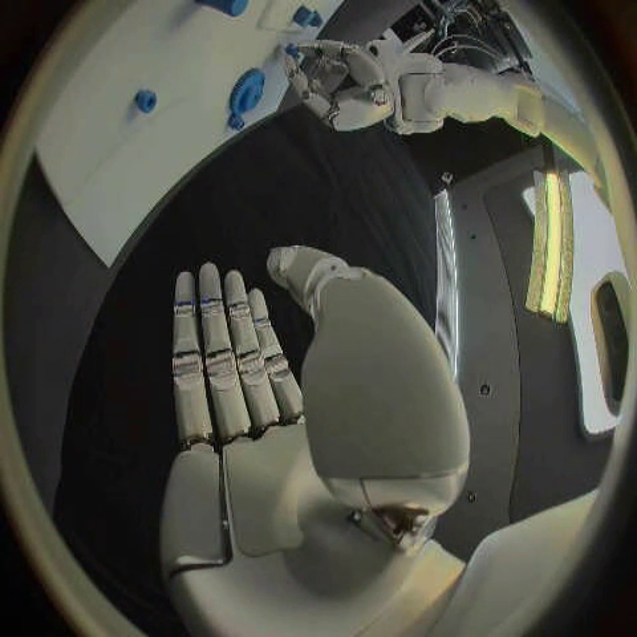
Comparing how far the surface at 441,250 and the surface at 471,274 are from the camera, the farther is the surface at 441,250.
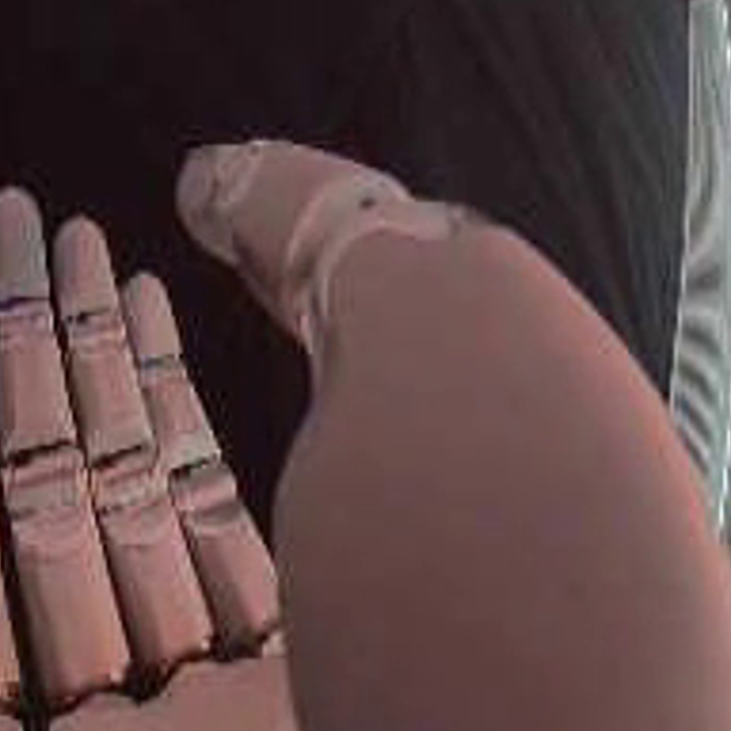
Comparing how far the surface at 679,47 and the surface at 649,215 are from the camera, the farther is the surface at 679,47.
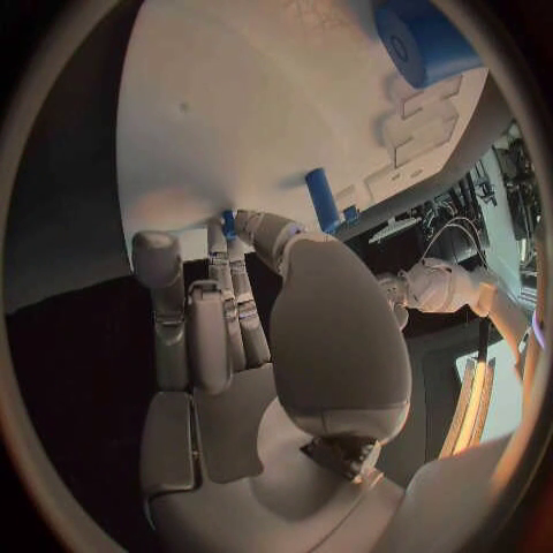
Comparing how far the surface at 313,184 and the surface at 232,156 are from the camera, the farther is the surface at 313,184.
